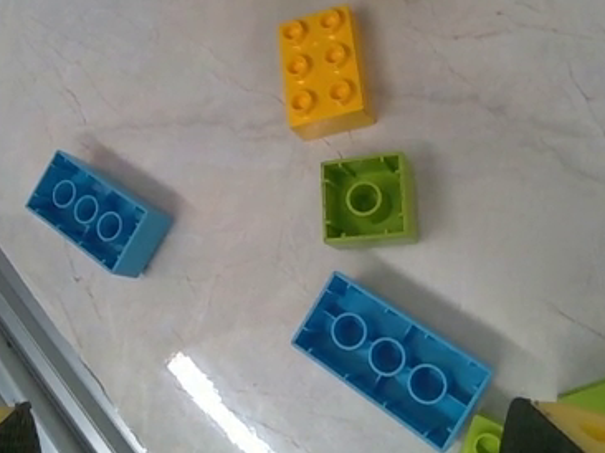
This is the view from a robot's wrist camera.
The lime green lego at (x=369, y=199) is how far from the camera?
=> About 0.249 m.
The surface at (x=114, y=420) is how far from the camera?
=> About 0.290 m.
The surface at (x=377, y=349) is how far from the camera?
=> About 0.233 m.
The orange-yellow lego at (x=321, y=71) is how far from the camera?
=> About 0.262 m.
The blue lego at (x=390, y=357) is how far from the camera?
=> About 0.233 m.
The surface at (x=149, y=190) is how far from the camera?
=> About 0.303 m.
